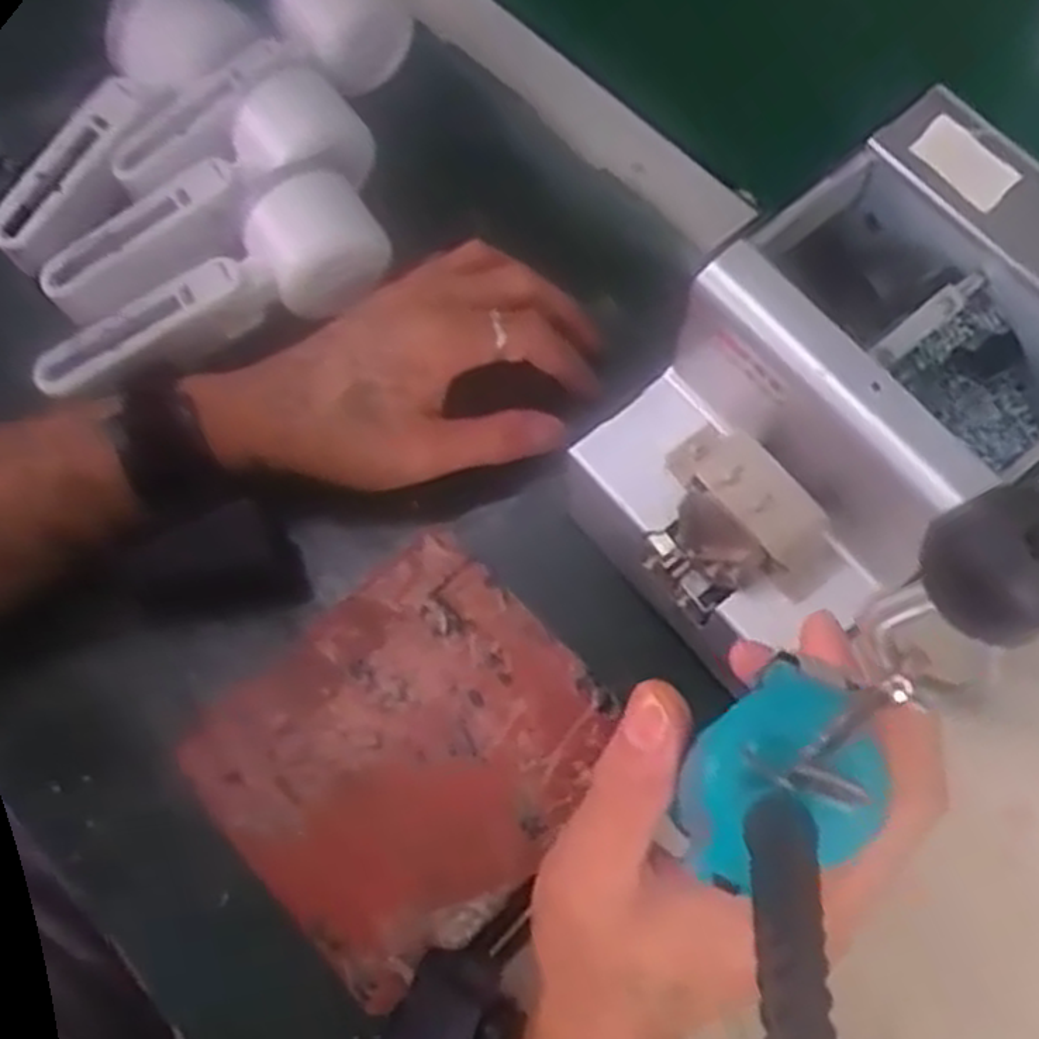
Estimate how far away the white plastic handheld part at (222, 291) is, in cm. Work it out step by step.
Endpoints: (51, 396), (348, 180)
Actual span ≈ 16.8 cm
Span in the image = √((348 − 51)² + (396 − 180)²) = 367 px
Focal length ≈ 1070 px
Distance from the camera = focal length × actual span ÷ span in the image = 1070 × 16.8 ÷ 367 = 49.0 cm
